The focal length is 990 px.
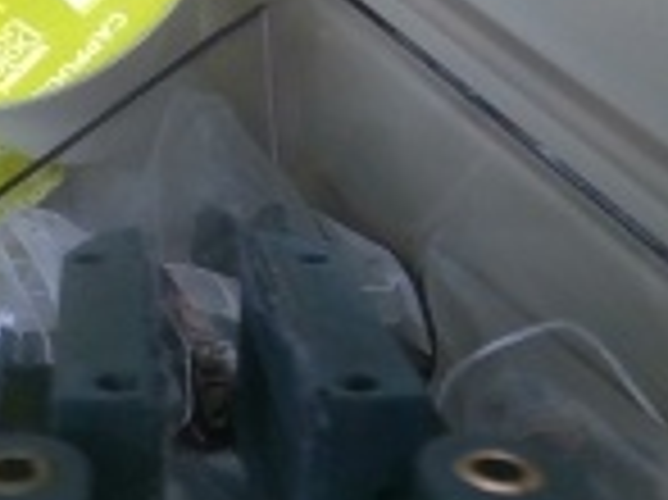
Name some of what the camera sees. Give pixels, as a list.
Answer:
- clear plastic tea-bag packet (197,334)

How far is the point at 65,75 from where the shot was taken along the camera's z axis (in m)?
0.12

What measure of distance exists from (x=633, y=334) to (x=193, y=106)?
58 mm

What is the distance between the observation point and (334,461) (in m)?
0.08

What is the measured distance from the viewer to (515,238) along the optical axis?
118mm

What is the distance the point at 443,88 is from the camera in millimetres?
114

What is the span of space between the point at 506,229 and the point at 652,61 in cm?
3.4

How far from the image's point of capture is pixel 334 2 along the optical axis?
0.401 feet

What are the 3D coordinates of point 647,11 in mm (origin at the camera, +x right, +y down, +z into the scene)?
(24, -19, 86)

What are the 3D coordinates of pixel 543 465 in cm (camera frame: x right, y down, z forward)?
(1.4, 1.5, 7.2)

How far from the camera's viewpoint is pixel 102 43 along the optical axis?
0.12 meters

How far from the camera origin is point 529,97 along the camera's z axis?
0.10 m

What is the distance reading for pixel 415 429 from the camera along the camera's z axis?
78mm

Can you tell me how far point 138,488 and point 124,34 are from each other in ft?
0.21
